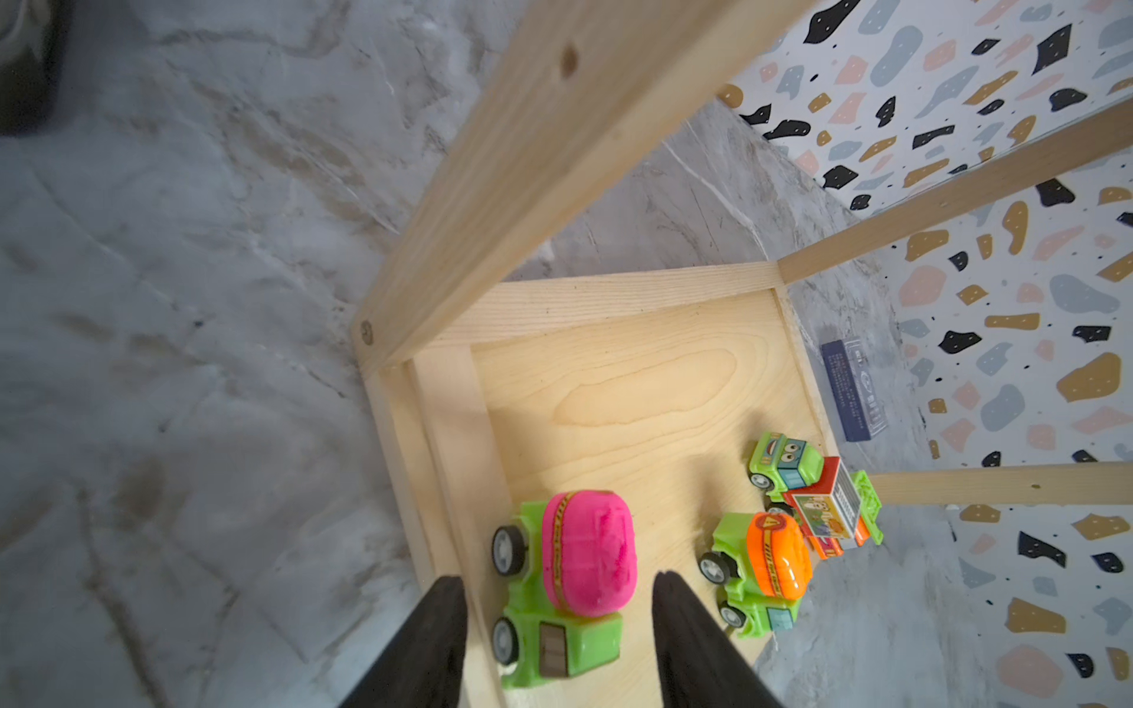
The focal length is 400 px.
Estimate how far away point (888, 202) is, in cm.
61.6
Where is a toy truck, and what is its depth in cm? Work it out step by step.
Location: (564, 551)
Opposite edges: (508, 589), (634, 589)
Size in the image = 634 - 508 = 126 px
Real size ≈ 3.5 cm
Distance = focal length * real size / size in the image = 400 * 3.5 / 126 = 11.1 cm
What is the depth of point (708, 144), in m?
0.33
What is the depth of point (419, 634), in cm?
7.4
